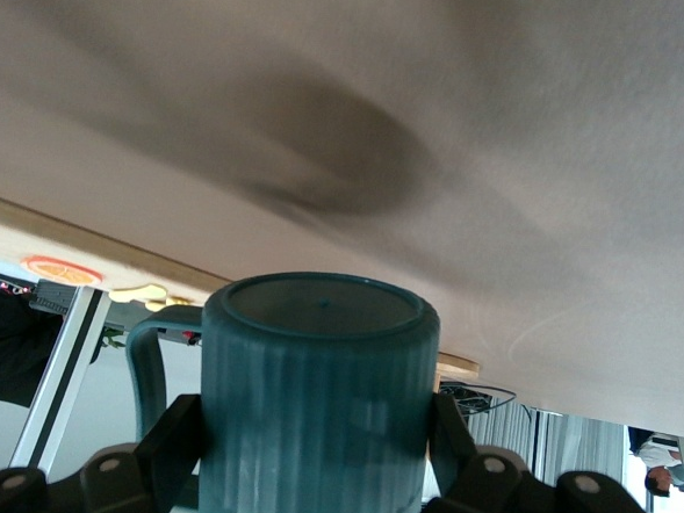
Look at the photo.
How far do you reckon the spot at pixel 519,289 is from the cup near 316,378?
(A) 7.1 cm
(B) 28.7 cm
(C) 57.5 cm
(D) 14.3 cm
(D)
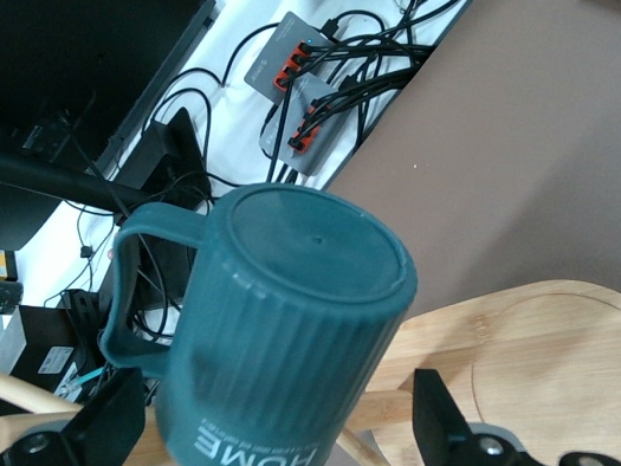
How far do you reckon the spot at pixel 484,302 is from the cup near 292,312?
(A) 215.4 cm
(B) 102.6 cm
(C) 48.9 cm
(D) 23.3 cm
(D)
